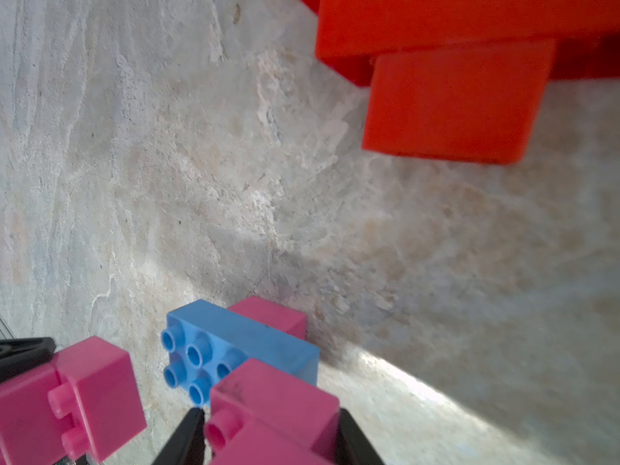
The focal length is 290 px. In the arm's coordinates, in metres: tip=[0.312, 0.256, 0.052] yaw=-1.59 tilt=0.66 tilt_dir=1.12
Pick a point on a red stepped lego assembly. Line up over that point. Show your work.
Red stepped lego assembly: at (456, 60)
Where the gripper would land: (328, 367)
Gap right in the image ≈ 0.039 m
Gap up in the image ≈ 0.093 m
Image right, in the arm's axes = (cos(yaw), sin(yaw)) = (cos(-1.59), sin(-1.59)) = (-0.019, -1.000)
Image up, in the arm's axes = (-sin(yaw), cos(yaw)) = (1.000, -0.019)
Move = gap right × image right + gap up × image up = 0.039 × (-0.019, -1.000) + 0.093 × (1.000, -0.019) = (0.092, -0.041) m
New position = tip + move = (0.312, 0.256) + (0.092, -0.041) = (0.404, 0.215) m
Distance to move = √(0.092² + (-0.041)²) = 0.101 m
Lined up before the move (within 0.02 m)? 0.101 ≥ 0.02, so no
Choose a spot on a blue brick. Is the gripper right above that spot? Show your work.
Blue brick: at (211, 339)
Where the gripper would land: (328, 367)
Gap right in the image ≈ -0.029 m
Gap up in the image ≈ 0.019 m
Image right, in the arm's axes = (cos(yaw), sin(yaw)) = (cos(-1.59), sin(-1.59)) = (-0.019, -1.000)
Image up, in the arm's axes = (-sin(yaw), cos(yaw)) = (1.000, -0.019)
Move = gap right × image right + gap up × image up = -0.029 × (-0.019, -1.000) + 0.019 × (1.000, -0.019) = (0.020, 0.029) m
New position = tip + move = (0.312, 0.256) + (0.020, 0.029) = (0.332, 0.285) m
Distance to move = √(0.020² + 0.029²) = 0.035 m
Lined up (within 0.02 m)? 0.035 ≥ 0.02, so no
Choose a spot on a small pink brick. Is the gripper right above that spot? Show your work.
Small pink brick: at (263, 311)
Where the gripper would land: (328, 367)
Gap right in the image ≈ -0.026 m
Gap up in the image ≈ 0.021 m
Image right, in the arm's axes = (cos(yaw), sin(yaw)) = (cos(-1.59), sin(-1.59)) = (-0.019, -1.000)
Image up, in the arm's axes = (-sin(yaw), cos(yaw)) = (1.000, -0.019)
Move = gap right × image right + gap up × image up = -0.026 × (-0.019, -1.000) + 0.021 × (1.000, -0.019) = (0.021, 0.026) m
New position = tip + move = (0.312, 0.256) + (0.021, 0.026) = (0.333, 0.282) m
Distance to move = √(0.021² + 0.026²) = 0.033 m
Lined up (within 0.02 m)? 0.033 ≥ 0.02, so no
